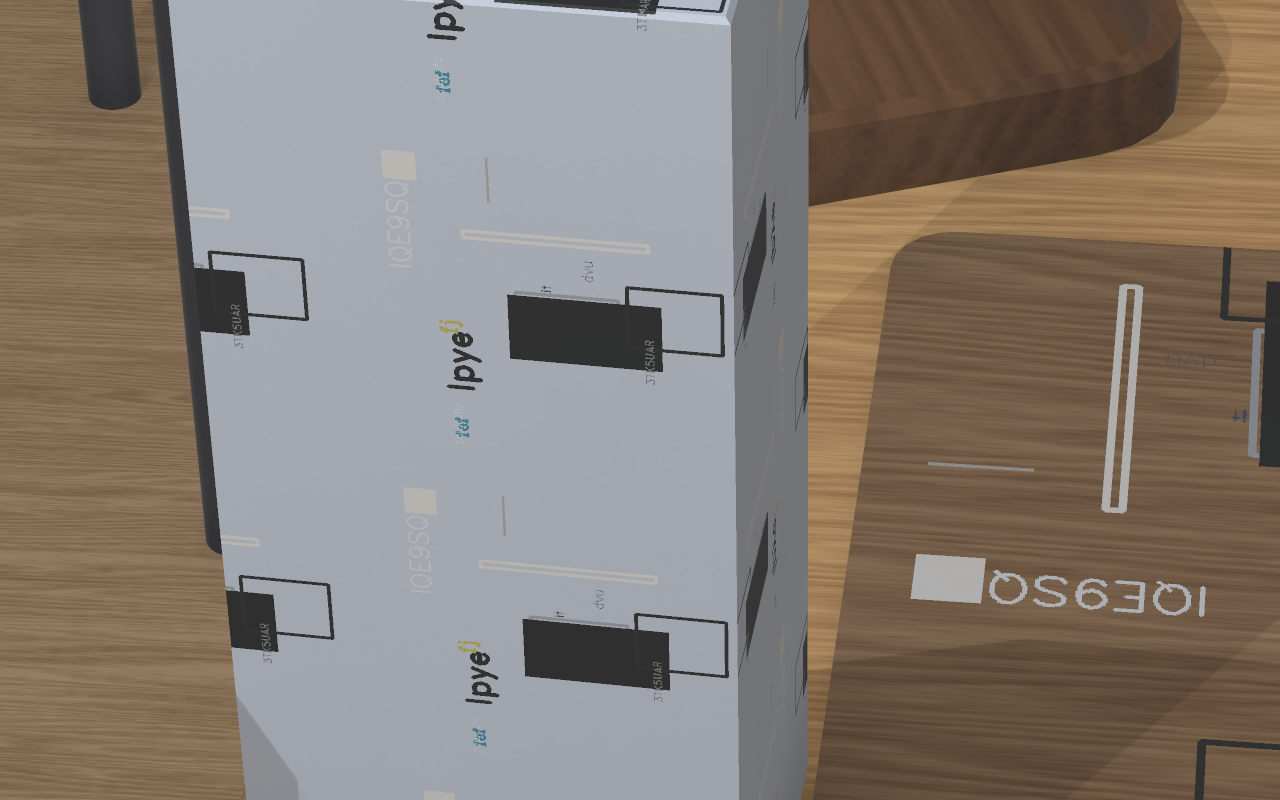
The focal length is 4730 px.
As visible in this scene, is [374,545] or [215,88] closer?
[215,88]

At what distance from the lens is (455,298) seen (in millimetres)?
652

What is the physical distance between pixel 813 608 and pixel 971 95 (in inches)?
5.42

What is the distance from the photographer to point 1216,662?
81.1 centimetres

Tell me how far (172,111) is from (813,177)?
1.16 m

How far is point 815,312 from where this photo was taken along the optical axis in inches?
35.18

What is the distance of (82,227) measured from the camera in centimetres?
241.2

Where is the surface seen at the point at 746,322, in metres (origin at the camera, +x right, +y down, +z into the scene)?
(0.015, -0.011, 0.660)

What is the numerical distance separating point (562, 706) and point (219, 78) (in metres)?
0.12

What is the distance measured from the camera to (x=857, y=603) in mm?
825

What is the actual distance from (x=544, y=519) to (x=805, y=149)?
7.7 cm

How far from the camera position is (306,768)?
2.336 ft

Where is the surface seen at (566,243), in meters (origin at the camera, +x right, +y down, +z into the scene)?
(-0.010, -0.021, 0.643)

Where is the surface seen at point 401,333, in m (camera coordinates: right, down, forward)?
(-0.033, -0.009, 0.658)

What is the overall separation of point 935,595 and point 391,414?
0.605ft

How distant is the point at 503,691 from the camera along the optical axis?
696 mm

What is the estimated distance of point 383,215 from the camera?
2.118ft

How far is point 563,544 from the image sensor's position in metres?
0.68

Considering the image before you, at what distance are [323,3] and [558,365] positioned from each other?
0.06 m
